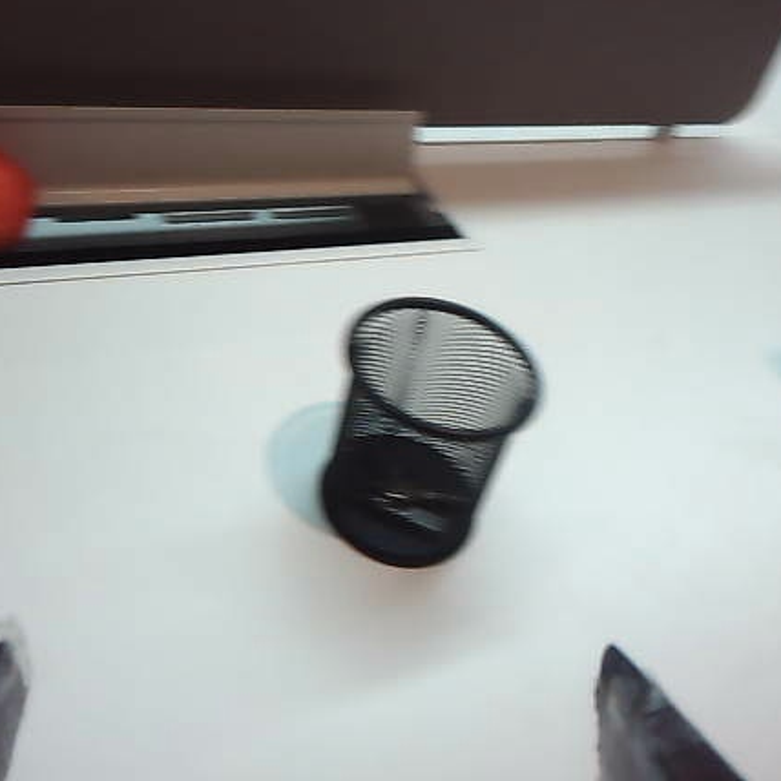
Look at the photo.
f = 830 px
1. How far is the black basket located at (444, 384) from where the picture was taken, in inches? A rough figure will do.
16 in
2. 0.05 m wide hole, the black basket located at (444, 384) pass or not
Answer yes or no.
No
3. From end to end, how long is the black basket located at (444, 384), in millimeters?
125 mm
